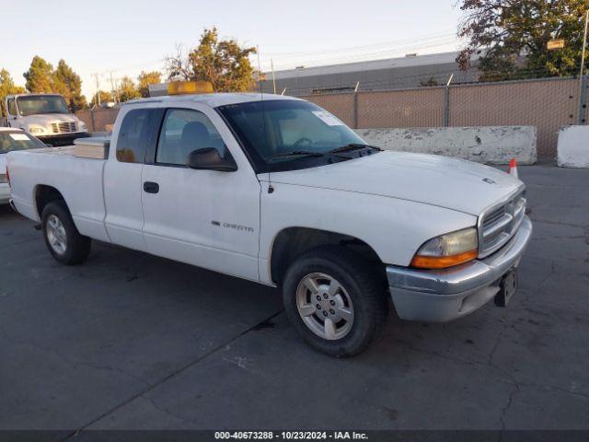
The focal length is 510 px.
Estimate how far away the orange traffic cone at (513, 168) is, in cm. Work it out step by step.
Edge pixels: (513, 158), (516, 178)
True size ≈ 21.7 cm
Size in pixels = √((516 - 513)² + (178 - 158)²) = 20 px
Depth = focal length × true size / size in pixels = 510 × 21.7 / 20 = 553.4 cm
